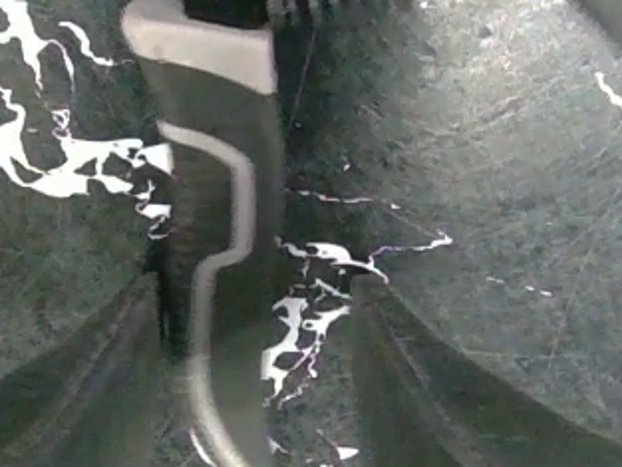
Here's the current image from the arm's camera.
Which lies at a shorter distance from the camera: point (x=114, y=324) or point (x=102, y=193)?
point (x=114, y=324)
For this image, is the camera closer to point (x=615, y=159) or not, when compared with point (x=607, y=402)?
yes
Find the distance between point (x=8, y=466) and the camera.
approx. 2.7 in
Tell me the distance from the camera to point (x=259, y=289).
approx. 5.8 in
how far between point (x=114, y=324) and point (x=607, y=402)
approx. 4.1 in
depth of point (x=203, y=267)
approx. 5.6 in
Judging from the image, how far is point (x=8, y=466) from point (x=259, y=289)?
approx. 3.1 in
